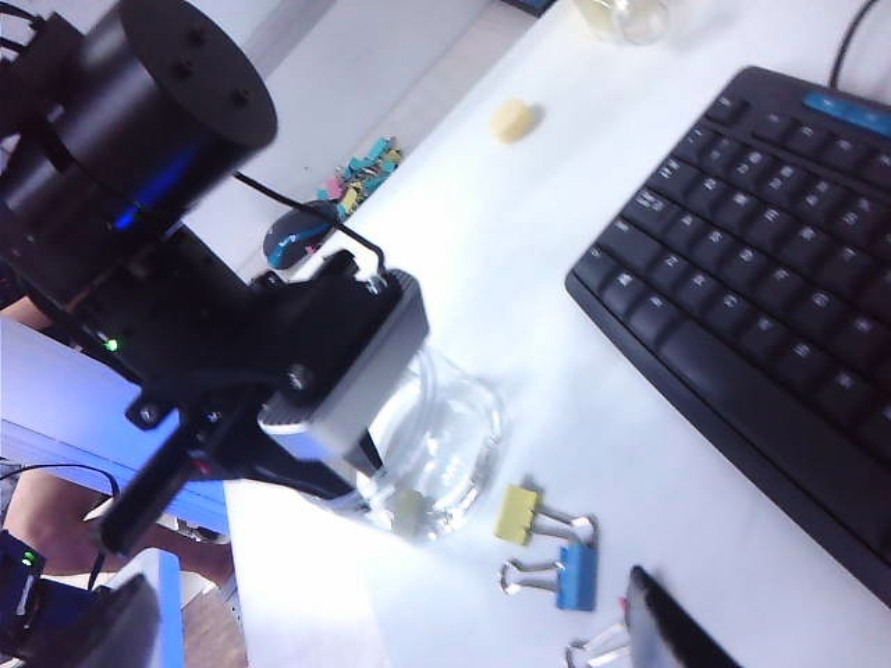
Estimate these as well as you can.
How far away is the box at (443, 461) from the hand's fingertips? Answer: Approximately 10.4 inches.
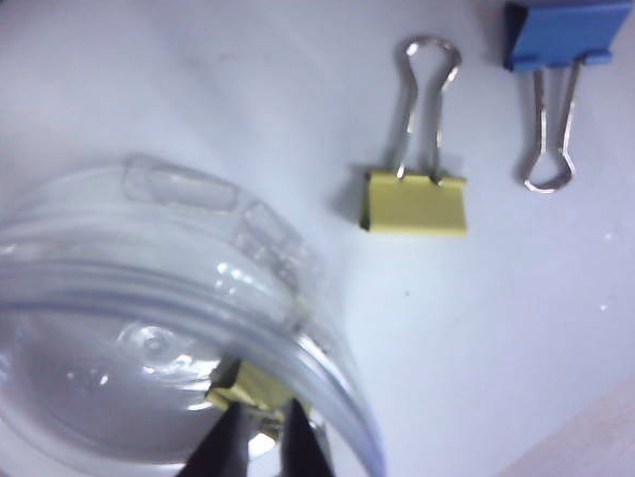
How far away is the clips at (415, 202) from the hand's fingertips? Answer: Approximately 2.4 inches.
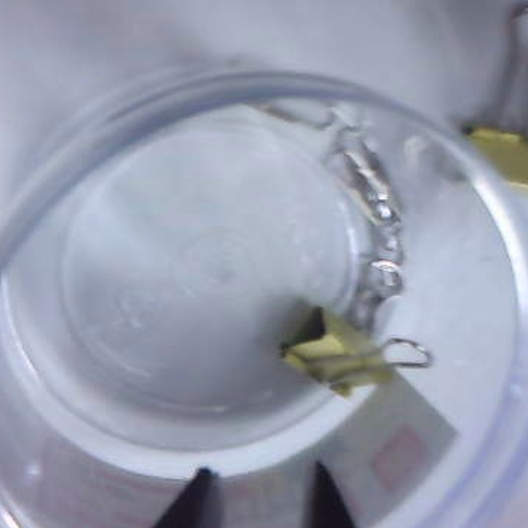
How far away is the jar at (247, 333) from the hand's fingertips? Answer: Approximately 3.2 inches.
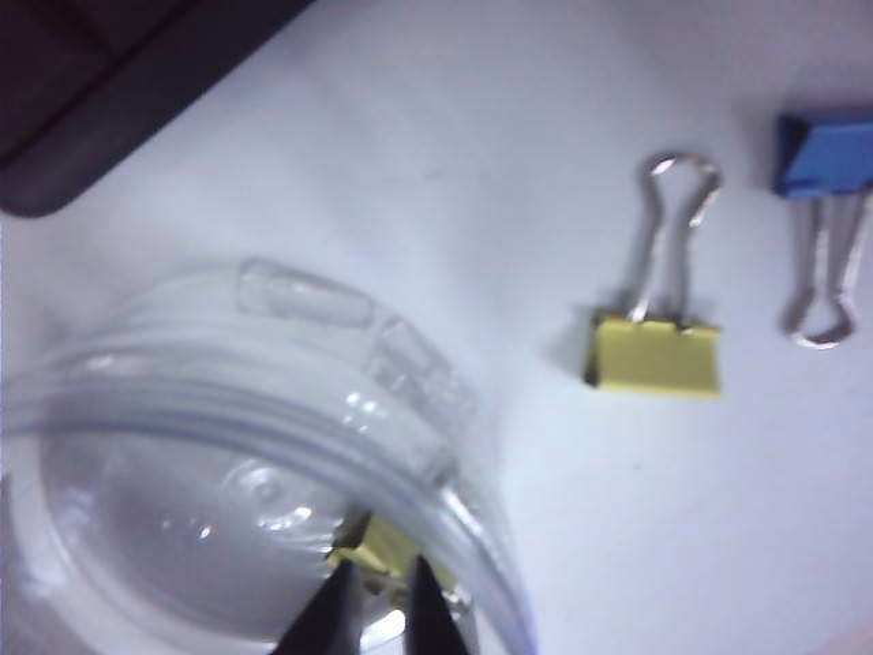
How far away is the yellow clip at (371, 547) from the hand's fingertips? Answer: Approximately 1.7 inches.
